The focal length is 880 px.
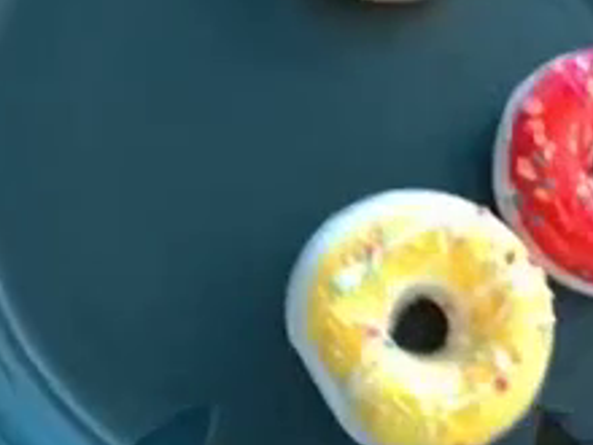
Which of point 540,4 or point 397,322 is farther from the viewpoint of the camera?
point 540,4

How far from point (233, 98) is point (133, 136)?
0.021 m

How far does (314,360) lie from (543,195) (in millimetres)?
53

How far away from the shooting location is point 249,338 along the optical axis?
16.4cm

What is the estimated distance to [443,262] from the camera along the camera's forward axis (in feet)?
0.506

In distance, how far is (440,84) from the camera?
18.1cm

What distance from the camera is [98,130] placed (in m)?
0.170

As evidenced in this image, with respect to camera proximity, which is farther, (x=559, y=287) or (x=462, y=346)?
(x=559, y=287)

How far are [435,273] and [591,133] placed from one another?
43 millimetres

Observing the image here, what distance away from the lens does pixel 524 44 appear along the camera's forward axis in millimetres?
186

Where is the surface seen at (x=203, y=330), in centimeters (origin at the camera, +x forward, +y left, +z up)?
(16.4, 1.7, -2.0)

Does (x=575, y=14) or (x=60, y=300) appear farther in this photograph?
(x=575, y=14)

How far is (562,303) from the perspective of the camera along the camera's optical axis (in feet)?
0.566

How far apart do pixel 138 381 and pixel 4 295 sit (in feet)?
0.093

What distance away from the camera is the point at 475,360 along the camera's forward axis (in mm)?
150

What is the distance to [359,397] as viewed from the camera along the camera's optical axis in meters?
0.147

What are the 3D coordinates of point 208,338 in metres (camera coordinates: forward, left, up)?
(0.164, 0.016, -0.022)

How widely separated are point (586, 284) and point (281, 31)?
0.078 m

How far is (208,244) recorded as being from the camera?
16.8cm

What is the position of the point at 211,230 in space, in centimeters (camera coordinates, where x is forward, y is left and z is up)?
(16.9, 1.6, -0.2)

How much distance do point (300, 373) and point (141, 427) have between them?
31 mm
